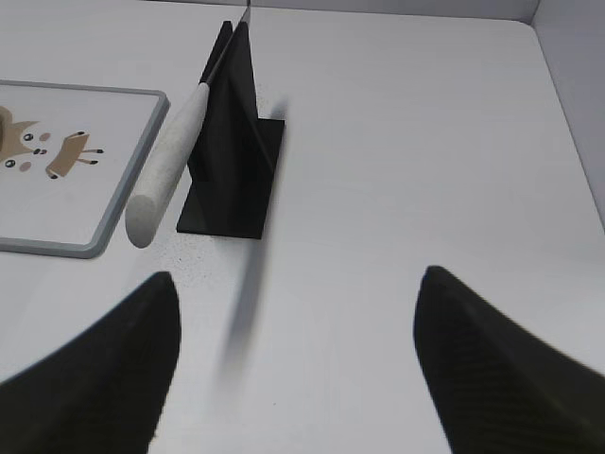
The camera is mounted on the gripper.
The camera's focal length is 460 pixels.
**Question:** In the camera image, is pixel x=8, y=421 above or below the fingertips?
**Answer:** In the camera image, pixel x=8, y=421 is below the fingertips.

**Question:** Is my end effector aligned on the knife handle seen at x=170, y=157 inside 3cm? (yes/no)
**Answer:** no

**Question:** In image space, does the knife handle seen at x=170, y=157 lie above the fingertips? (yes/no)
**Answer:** Yes.

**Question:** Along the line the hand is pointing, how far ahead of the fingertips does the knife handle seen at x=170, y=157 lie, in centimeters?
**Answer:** It's 17cm.

